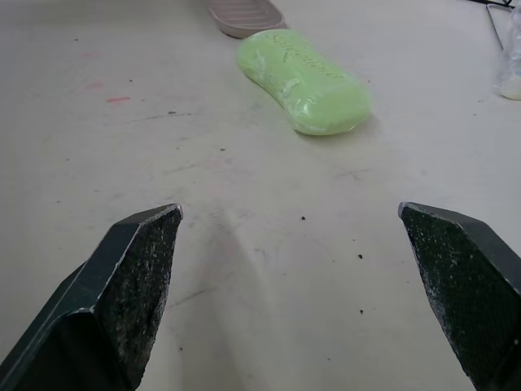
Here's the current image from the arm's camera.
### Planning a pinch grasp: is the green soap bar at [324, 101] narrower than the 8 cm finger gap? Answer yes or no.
Yes.

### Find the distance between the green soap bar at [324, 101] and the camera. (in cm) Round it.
Looks like 16 cm.

